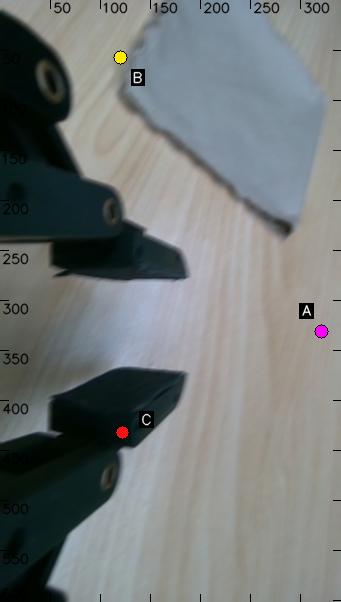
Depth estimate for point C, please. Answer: 7.0 centimeters
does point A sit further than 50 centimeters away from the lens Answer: Nope
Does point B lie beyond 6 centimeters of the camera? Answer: Yep
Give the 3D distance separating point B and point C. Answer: 15.9 centimeters
